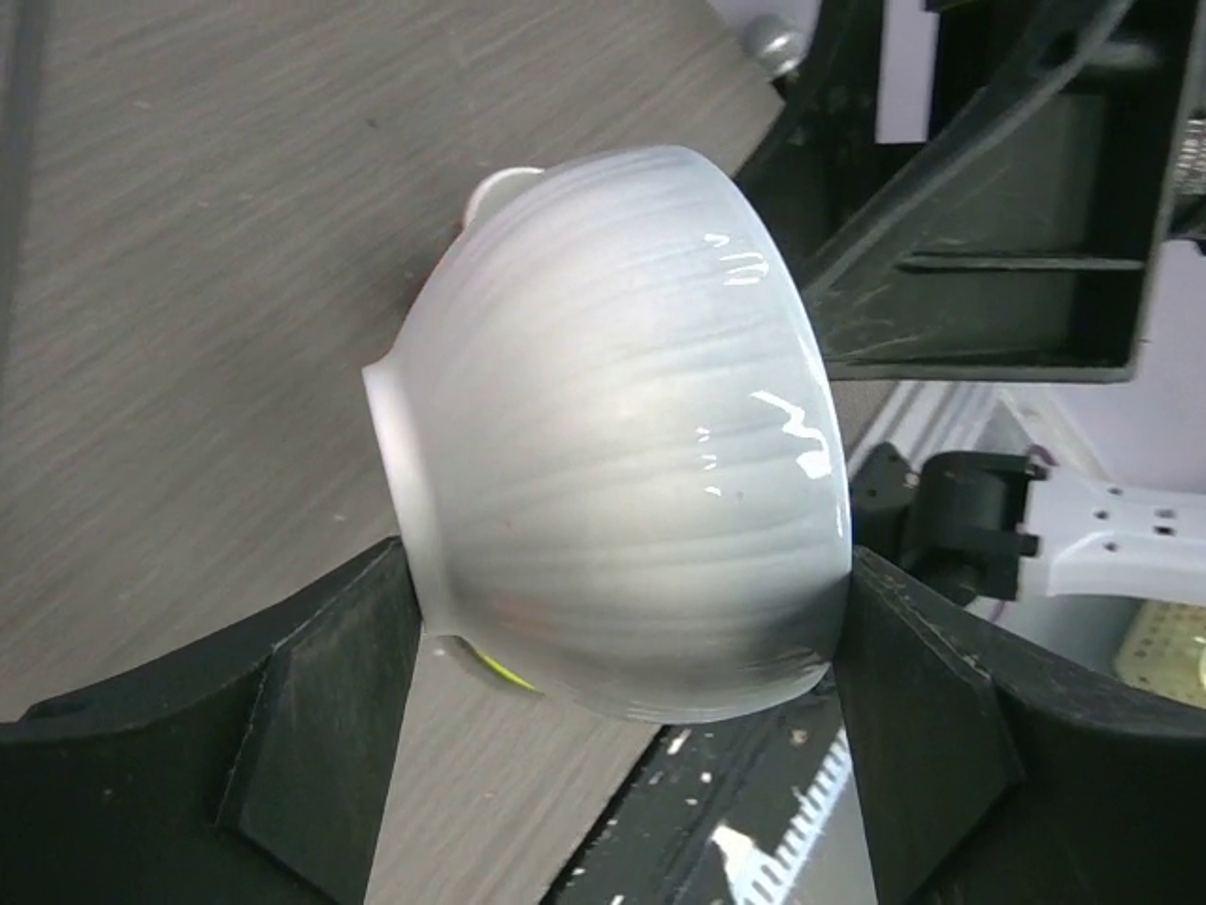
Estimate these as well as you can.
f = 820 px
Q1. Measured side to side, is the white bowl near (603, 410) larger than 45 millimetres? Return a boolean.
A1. true

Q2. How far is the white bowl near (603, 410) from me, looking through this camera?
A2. Its depth is about 11.7 centimetres.

